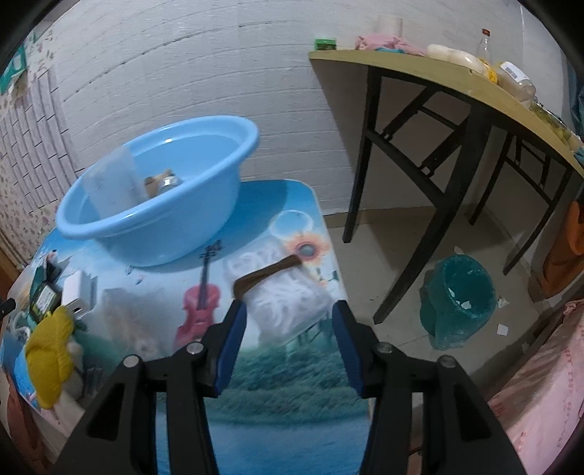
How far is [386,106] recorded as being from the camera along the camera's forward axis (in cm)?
59.6

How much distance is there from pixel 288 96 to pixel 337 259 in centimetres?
65.4

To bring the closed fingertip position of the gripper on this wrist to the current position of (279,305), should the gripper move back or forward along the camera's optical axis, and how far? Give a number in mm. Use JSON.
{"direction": "forward", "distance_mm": 26}

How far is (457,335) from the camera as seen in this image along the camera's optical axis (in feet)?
1.65

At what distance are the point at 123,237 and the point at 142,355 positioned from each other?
0.313 ft

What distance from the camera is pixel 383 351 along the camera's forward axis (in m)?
0.07

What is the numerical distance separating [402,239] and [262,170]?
2.295 ft

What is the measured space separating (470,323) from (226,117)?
75.7cm

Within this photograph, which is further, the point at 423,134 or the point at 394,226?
the point at 394,226

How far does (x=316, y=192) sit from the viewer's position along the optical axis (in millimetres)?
875

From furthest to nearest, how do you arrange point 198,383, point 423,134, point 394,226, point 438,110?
point 394,226
point 423,134
point 438,110
point 198,383

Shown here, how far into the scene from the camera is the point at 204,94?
529mm

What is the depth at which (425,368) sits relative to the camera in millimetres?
63

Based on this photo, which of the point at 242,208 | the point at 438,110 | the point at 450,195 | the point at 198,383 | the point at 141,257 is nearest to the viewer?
the point at 198,383

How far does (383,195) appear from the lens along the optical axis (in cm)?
93.0

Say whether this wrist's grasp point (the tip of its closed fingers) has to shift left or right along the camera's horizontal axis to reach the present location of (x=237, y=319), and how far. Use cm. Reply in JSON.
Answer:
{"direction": "left", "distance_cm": 2.6}

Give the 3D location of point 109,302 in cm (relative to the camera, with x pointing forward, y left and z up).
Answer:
(13.5, 14.8, -4.6)

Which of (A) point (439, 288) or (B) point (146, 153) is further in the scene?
(A) point (439, 288)

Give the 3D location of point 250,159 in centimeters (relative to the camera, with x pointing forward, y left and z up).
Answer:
(72.7, 13.6, 30.2)

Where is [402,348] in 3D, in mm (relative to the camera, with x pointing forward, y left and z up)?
(649, -390, -352)

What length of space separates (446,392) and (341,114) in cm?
77.8

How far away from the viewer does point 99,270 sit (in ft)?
0.68

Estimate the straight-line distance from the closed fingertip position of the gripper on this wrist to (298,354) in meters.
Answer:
0.05

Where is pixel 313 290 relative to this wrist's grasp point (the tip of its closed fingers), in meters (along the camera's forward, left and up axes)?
(0.030, -0.016, 0.004)

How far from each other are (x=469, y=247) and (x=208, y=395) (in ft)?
4.32

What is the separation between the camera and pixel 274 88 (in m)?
0.55
